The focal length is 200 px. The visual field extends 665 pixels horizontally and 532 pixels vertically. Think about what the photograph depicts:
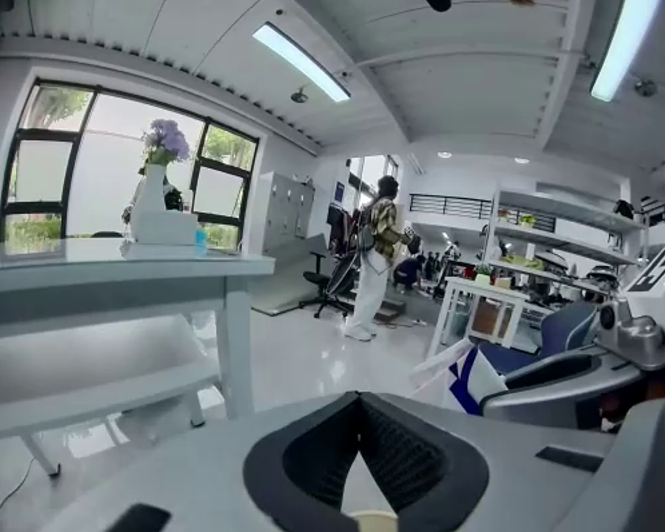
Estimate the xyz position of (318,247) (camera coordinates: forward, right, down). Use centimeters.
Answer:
(366.1, -25.4, -32.7)

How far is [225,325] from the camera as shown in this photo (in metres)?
0.278

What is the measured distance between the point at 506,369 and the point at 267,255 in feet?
10.025

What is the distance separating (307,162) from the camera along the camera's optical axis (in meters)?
3.957

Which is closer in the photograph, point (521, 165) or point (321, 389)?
point (321, 389)

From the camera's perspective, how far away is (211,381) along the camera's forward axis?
312 millimetres

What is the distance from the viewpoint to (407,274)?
363.0cm

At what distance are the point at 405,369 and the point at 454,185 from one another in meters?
7.884

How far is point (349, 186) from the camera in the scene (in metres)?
5.111

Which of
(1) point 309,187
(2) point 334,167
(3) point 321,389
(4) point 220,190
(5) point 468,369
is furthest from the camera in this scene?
(2) point 334,167

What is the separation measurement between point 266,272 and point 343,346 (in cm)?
158.0

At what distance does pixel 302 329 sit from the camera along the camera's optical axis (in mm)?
1960

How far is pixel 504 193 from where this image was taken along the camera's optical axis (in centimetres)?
181.2

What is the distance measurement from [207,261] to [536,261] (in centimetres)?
270.0

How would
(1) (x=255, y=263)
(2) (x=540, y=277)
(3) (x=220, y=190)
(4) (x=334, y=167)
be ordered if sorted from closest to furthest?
(1) (x=255, y=263) → (2) (x=540, y=277) → (3) (x=220, y=190) → (4) (x=334, y=167)

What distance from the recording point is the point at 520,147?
6.437 ft

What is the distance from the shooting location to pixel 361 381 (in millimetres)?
1197

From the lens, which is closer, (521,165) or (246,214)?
(246,214)

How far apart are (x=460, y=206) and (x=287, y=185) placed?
6.948 meters

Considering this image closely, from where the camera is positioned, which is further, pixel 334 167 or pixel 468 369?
pixel 334 167

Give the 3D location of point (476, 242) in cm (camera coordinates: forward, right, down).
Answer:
(716.6, 586.4, -111.5)

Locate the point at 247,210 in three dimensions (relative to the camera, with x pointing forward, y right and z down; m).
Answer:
(3.390, -1.455, -0.963)

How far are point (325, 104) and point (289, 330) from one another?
3093 millimetres
